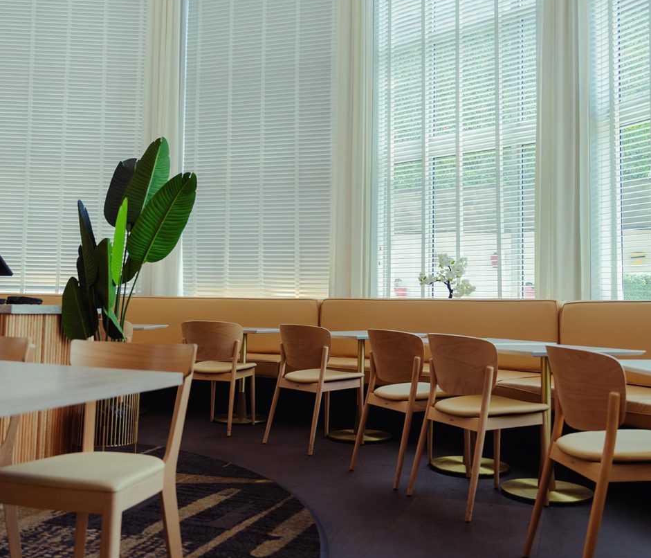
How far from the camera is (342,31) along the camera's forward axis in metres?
5.93

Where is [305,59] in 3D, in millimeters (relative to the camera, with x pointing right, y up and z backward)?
(-207, 2250, -6229)

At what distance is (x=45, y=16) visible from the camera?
262 inches

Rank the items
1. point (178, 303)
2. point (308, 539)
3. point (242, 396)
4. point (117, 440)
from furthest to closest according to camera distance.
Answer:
point (178, 303)
point (242, 396)
point (117, 440)
point (308, 539)

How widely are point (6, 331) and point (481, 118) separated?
13.6ft

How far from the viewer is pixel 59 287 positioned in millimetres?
6463

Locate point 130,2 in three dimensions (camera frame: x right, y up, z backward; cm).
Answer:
(-214, 304, -665)

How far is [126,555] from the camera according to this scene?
2.13 meters

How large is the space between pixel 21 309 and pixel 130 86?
4.31 metres

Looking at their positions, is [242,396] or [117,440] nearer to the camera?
[117,440]

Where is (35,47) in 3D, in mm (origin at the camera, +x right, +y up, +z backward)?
(-3182, 2540, -6630)

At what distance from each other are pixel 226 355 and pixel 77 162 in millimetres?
3419

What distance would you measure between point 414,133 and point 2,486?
4.88m

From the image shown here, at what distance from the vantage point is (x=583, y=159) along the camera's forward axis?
4641 millimetres

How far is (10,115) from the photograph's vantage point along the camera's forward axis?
658 centimetres

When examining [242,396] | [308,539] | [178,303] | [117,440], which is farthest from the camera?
[178,303]

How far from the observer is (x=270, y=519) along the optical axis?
8.41ft

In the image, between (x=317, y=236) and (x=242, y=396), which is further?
(x=317, y=236)

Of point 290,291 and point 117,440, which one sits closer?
point 117,440

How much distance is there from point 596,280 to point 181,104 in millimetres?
4524

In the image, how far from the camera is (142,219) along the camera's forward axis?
3527 mm

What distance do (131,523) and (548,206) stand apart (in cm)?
384

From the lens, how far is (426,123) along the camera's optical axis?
5624 mm
